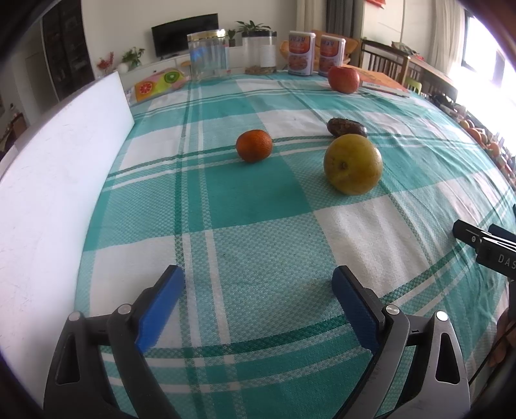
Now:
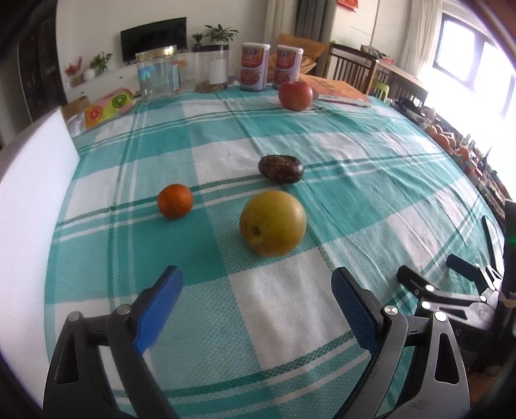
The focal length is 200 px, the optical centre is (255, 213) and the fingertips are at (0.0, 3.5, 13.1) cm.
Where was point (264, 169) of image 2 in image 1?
[333, 128]
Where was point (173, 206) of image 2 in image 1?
[255, 146]
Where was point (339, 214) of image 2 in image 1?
[399, 173]
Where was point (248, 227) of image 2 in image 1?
[335, 161]
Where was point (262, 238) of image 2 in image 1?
[350, 171]
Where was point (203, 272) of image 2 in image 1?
[287, 208]
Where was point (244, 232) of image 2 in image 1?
[330, 168]
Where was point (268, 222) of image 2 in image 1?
[355, 155]
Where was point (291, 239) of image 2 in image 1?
[375, 173]
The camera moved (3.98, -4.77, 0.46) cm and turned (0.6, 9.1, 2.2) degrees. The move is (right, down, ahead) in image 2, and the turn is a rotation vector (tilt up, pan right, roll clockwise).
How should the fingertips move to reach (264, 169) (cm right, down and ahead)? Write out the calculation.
In image 1: (333, 128)
Lens distortion: too large to triangulate
Depth by eye ~ 19.3 cm
Right of the camera = (x - centre x) * depth / focal length = (264 - 255) * 19.3 / 200 = 0.9 cm
Down from the camera = (y - centre y) * depth / focal length = (169 - 213) * 19.3 / 200 = -4.2 cm
Offset = (right, down, depth) - fingertips = (0.9, -4.2, 19.3) - (0.0, 3.5, 13.1) = (0.9, -7.7, 6.2) cm
If I closed now, would that point be between the fingertips? no
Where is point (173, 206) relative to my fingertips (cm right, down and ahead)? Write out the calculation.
In image 1: (255, 146)
Lens distortion: small
With the camera's turn undone = (255, 146) rotated by (-0.6, -9.1, -2.2) degrees = (220, 148)
Parallax in y = 148 - 206 = -58 px
Pixels from centre = 148 - 213 = -65 px
Depth = (focal length * move down - pixels from centre * move ahead) / parallax = (200 * (-4.77) - (-65) * 0.46) / (-58) = (-954 - (-29.9)) / (-58) = -924.1 / (-58) = 15.9 cm
Right of the camera ~ -7.0 cm
Down from the camera ~ -0.6 cm
Offset = (right, down, depth) - fingertips = (-7.0, -0.6, 15.9) - (0.0, 3.5, 13.1) = (-7.0, -4.1, 2.8) cm
If I closed now, would that point be between the fingertips? no
